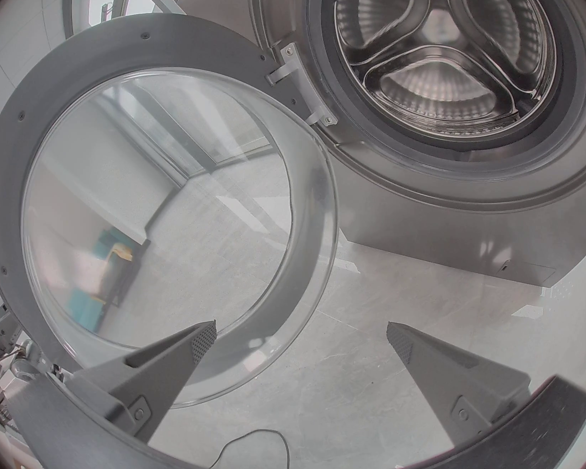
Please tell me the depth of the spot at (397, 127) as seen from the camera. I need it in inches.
9.6
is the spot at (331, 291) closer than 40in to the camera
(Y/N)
Y
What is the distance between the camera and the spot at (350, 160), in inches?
11.7
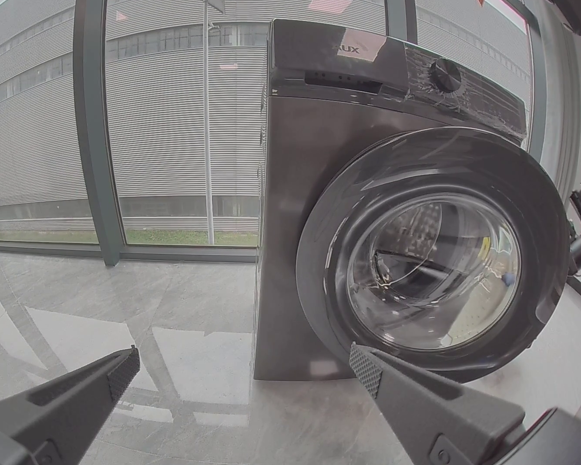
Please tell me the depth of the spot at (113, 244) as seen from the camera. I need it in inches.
38.7
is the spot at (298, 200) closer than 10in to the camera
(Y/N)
N
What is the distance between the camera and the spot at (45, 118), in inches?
27.2
